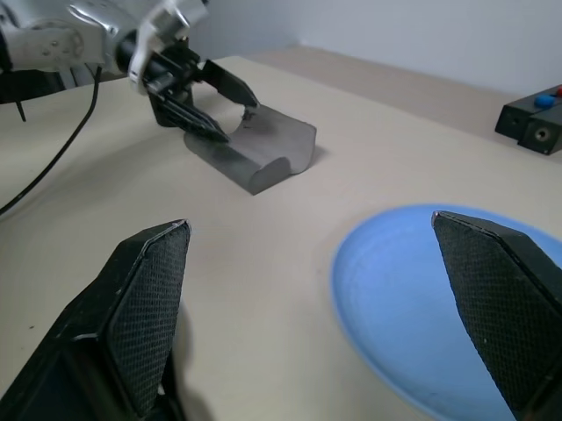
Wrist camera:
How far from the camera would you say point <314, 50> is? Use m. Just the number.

0.89

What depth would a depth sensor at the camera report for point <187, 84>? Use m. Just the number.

0.38

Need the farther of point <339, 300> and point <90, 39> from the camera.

point <90, 39>

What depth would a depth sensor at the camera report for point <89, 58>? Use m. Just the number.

0.36

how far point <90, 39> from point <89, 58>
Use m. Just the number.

0.02

